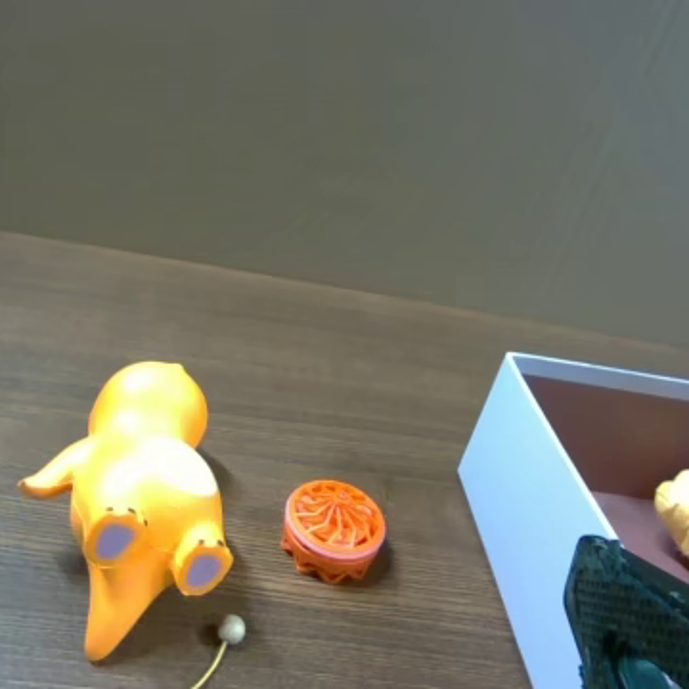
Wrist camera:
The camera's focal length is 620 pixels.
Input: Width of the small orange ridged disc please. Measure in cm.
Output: About 4.9 cm.
